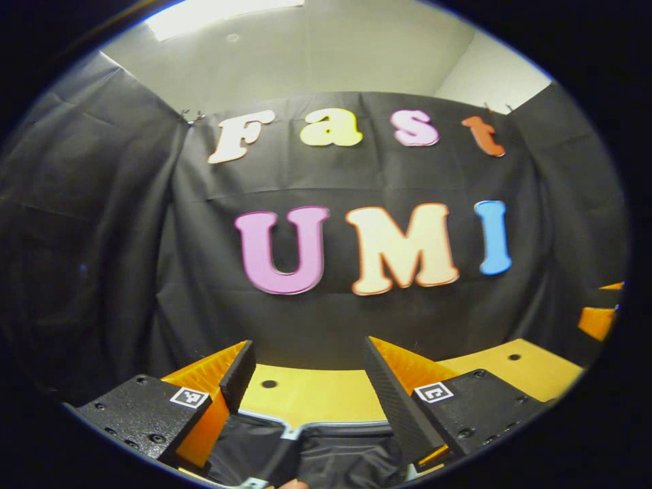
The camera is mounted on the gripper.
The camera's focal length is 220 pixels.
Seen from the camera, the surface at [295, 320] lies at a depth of 47 centimetres.
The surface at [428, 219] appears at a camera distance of 43 centimetres.
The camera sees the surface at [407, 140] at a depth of 45 centimetres.
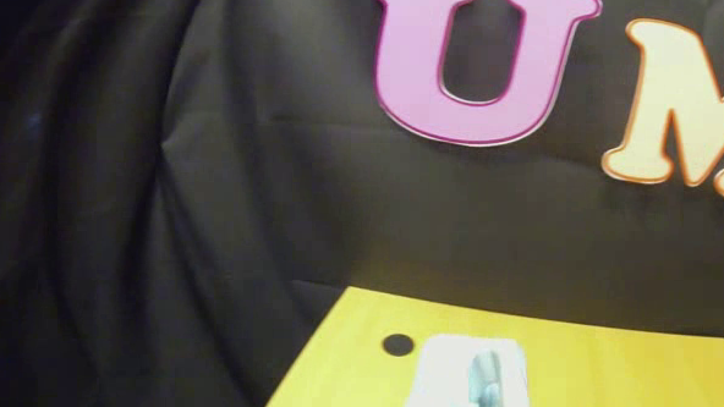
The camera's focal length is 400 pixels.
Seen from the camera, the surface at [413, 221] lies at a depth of 66 centimetres.
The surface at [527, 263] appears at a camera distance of 61 centimetres.
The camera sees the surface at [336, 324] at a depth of 66 centimetres.
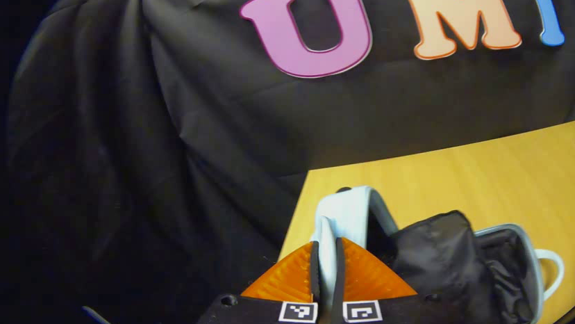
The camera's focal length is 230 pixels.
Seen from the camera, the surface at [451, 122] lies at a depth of 38 centimetres.
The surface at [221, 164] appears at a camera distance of 70 centimetres.
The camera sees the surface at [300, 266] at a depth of 11 centimetres.
